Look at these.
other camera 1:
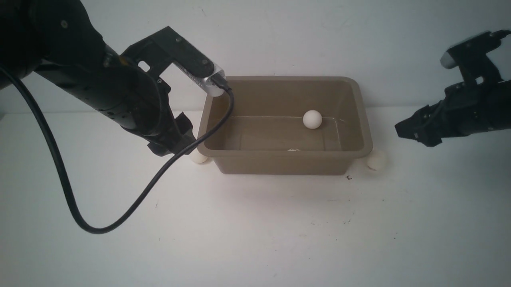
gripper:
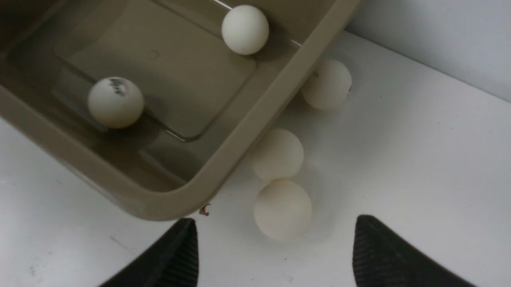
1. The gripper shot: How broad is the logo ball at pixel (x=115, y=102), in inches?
1.6
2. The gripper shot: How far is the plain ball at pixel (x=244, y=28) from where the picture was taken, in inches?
12.0
